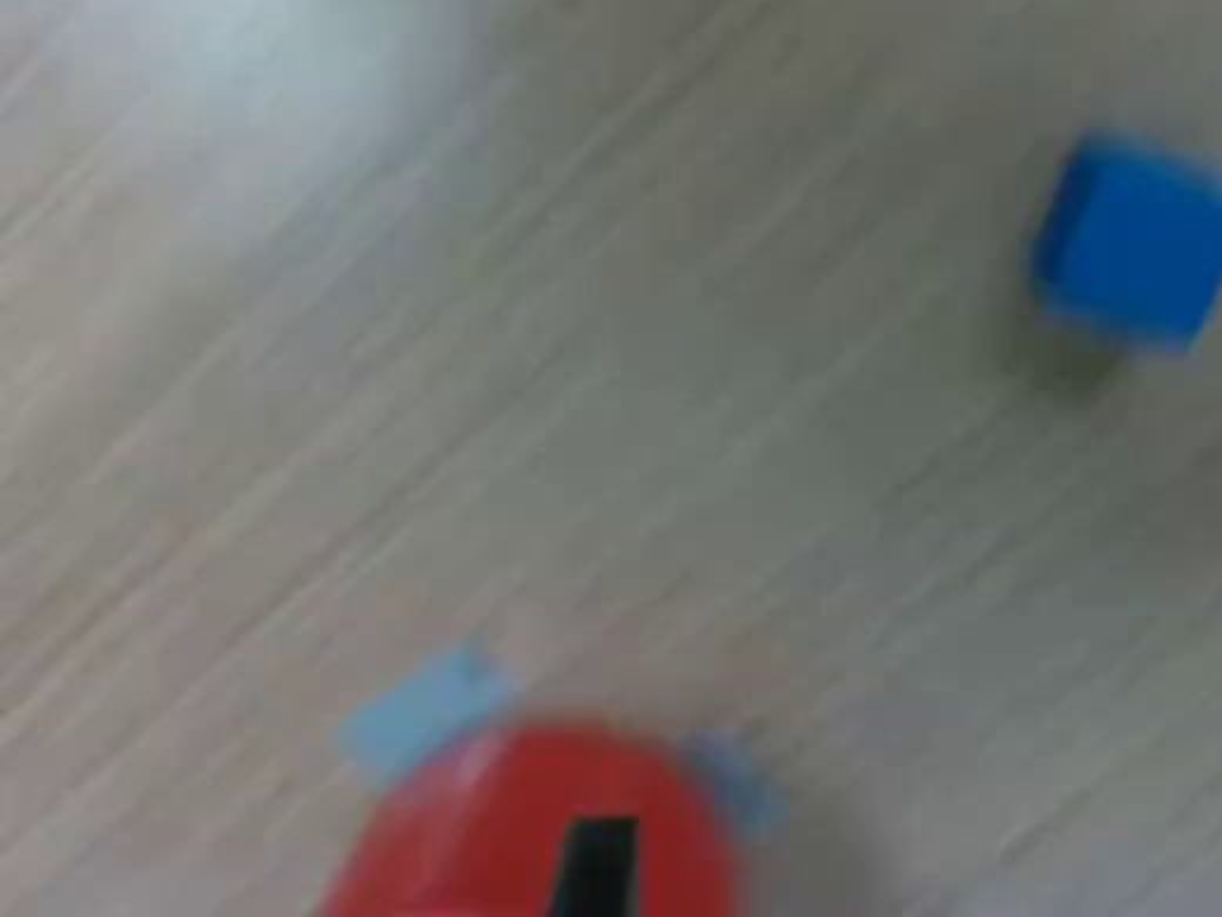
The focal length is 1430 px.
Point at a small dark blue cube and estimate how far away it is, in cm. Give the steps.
Position in the image: (1145, 229)
Edges: (1105, 331), (1174, 156)
Span in pixels = sqrt((1174 - 1105)^2 + (331 - 156)^2) = 188 px
Physical span: about 3.0 cm
Distance = focal length * physical span / span in pixels = 1430 * 3.0 / 188 = 22.8 cm
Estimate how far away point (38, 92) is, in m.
0.259
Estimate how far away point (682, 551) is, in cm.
27.8
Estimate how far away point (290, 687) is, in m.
0.288
